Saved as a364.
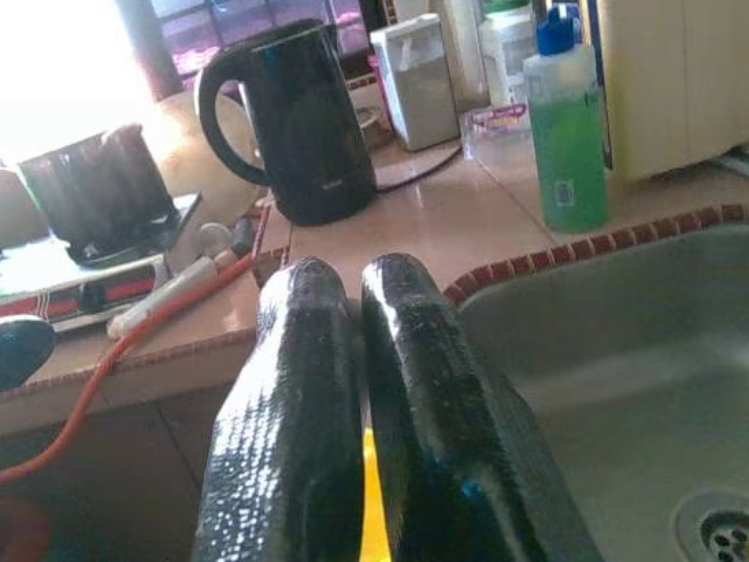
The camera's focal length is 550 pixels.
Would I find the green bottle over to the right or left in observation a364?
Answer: right
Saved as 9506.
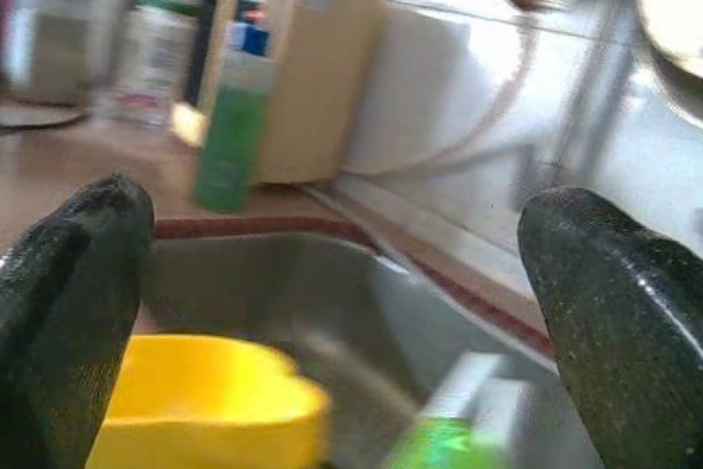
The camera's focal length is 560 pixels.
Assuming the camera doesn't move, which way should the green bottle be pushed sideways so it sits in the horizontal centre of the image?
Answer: right
